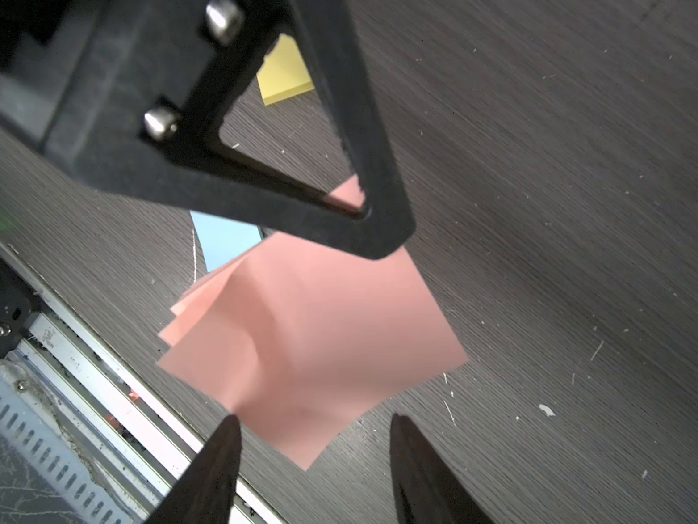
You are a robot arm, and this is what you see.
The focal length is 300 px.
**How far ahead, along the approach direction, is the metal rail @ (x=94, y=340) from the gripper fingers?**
5.8 inches.

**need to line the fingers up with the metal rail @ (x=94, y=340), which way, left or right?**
Left.

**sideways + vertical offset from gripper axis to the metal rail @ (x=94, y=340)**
8.1 inches left, then 3.7 inches down.

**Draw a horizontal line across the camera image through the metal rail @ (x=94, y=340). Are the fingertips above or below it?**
Below.

